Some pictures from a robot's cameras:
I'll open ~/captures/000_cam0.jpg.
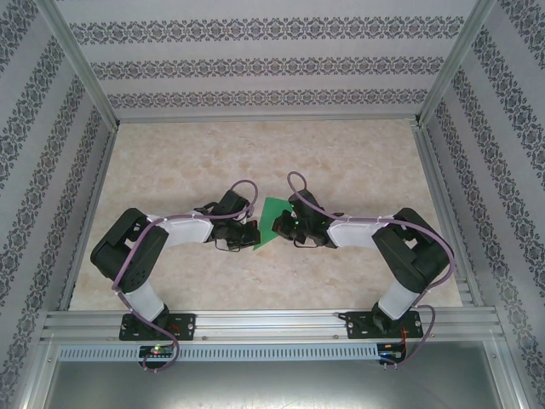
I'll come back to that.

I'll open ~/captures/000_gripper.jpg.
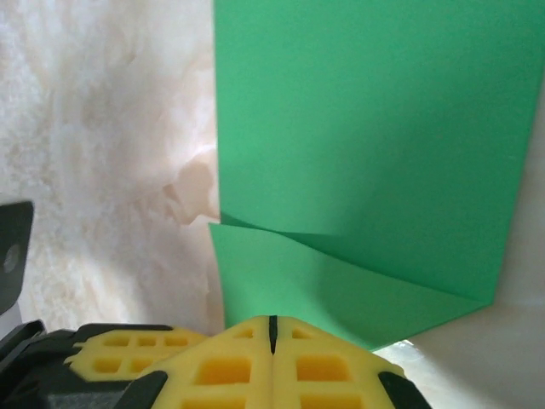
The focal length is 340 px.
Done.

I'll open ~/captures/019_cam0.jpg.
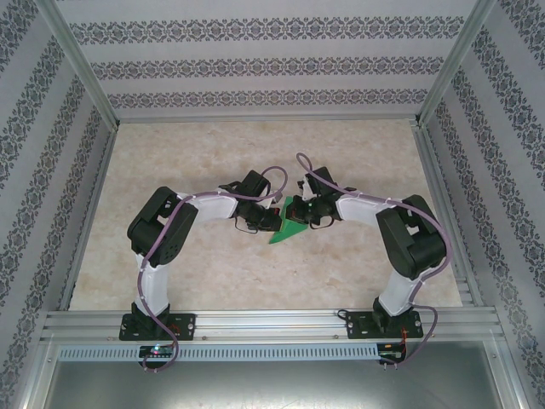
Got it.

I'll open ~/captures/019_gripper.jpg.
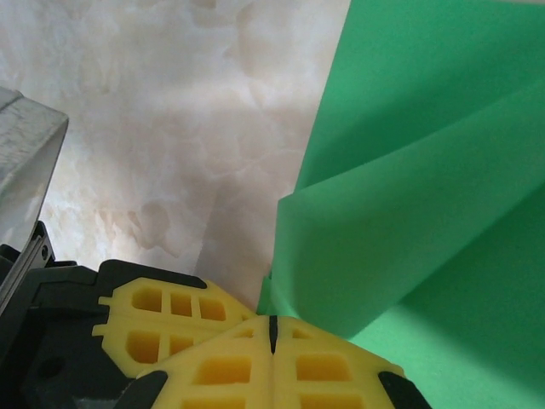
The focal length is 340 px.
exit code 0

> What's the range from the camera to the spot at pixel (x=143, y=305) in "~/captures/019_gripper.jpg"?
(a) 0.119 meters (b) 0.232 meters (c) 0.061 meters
(a)
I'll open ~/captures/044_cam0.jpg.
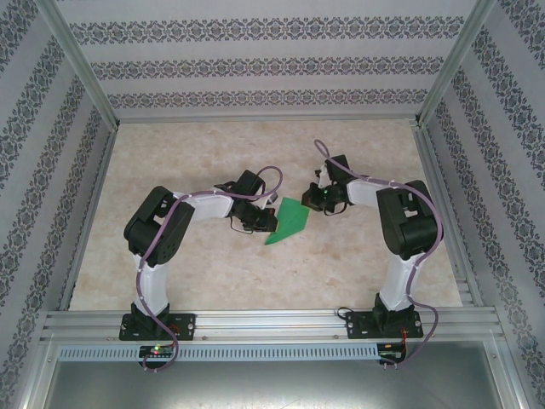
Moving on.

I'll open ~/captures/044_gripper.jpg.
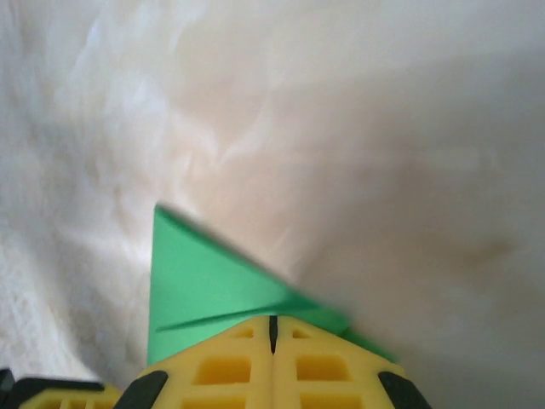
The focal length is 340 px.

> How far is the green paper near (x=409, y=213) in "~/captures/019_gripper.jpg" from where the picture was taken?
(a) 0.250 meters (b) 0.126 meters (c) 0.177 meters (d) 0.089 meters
(d)
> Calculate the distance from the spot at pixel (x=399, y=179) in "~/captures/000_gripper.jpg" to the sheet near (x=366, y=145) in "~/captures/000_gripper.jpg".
0.013 meters
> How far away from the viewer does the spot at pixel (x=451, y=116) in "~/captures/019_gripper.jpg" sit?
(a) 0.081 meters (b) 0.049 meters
(a)
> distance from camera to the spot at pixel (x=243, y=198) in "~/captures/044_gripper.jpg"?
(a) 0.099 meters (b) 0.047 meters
(a)
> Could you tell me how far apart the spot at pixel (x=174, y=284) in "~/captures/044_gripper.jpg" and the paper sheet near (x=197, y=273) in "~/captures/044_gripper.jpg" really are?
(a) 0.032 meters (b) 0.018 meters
(b)
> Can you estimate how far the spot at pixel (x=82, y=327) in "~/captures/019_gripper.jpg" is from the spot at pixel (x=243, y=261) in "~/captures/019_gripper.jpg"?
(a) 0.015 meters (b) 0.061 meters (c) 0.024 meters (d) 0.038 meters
(b)
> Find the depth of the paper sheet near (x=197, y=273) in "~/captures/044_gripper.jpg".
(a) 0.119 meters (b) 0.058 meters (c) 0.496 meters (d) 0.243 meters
(a)
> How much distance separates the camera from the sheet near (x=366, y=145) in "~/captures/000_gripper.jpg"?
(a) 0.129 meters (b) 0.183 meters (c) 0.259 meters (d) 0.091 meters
(d)
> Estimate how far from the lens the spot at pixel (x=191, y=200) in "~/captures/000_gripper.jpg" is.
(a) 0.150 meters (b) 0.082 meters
(a)
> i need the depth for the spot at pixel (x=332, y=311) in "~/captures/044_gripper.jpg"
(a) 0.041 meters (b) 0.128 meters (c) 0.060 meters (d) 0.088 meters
(d)
